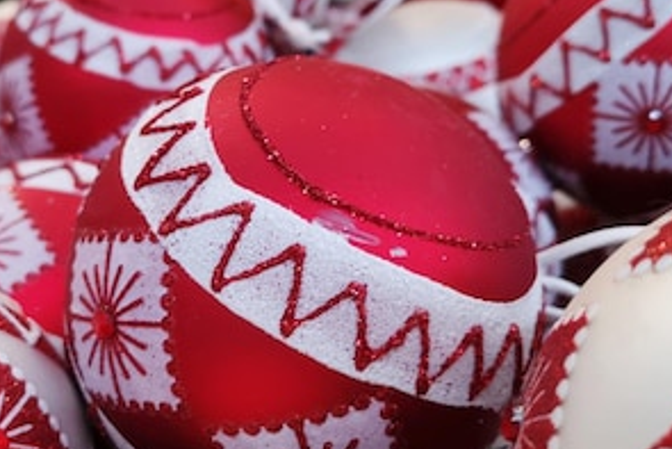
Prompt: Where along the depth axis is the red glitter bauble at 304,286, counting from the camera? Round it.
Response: Roughly 33 centimeters.

